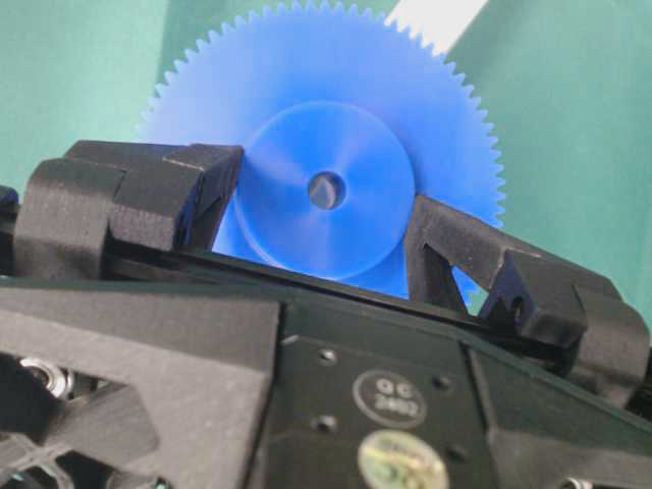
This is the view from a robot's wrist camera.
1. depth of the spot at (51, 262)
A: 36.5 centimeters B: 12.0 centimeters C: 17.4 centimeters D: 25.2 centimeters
B
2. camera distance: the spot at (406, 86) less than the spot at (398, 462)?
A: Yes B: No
B
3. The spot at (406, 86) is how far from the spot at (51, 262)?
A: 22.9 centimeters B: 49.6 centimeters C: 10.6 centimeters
C
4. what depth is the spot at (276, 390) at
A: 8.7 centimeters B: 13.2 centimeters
A
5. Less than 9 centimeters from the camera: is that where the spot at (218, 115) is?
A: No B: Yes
A
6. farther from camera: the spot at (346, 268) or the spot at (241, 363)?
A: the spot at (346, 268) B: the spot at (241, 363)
A
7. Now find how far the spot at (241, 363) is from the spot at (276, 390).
0.7 centimeters
